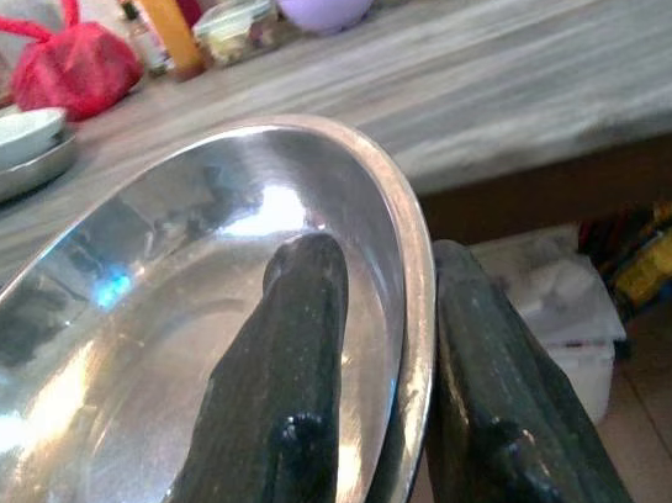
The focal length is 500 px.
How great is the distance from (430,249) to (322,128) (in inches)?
2.36

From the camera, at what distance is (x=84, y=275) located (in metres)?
0.181

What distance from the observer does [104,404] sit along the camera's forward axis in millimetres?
166

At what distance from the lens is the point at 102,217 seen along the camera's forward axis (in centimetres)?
17.7

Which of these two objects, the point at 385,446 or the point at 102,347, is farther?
the point at 102,347

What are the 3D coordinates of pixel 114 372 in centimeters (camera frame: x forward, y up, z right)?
(17.2, -4.1, -7.5)

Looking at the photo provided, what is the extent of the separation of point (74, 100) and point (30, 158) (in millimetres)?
220

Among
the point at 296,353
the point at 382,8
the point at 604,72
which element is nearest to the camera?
the point at 296,353

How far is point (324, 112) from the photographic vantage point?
0.423 meters

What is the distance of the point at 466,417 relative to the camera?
0.202 ft

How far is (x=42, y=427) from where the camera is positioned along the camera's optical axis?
0.164m

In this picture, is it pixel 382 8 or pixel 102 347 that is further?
pixel 382 8

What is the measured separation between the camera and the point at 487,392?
0.202 feet

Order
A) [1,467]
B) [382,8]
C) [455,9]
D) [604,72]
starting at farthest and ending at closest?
[382,8] > [455,9] > [604,72] > [1,467]

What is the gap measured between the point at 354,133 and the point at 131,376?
0.368 ft

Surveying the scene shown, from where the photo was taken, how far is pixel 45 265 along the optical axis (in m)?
0.174

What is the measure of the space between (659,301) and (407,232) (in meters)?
0.916

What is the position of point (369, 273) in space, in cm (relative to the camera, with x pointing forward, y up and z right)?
(13.2, -0.6, 0.9)

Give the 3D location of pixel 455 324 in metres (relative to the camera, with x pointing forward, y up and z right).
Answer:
(0.071, -0.010, 0.017)

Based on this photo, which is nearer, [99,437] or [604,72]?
[99,437]

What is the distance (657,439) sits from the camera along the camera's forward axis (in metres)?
0.817

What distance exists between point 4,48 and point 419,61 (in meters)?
0.740

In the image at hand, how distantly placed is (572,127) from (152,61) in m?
0.643
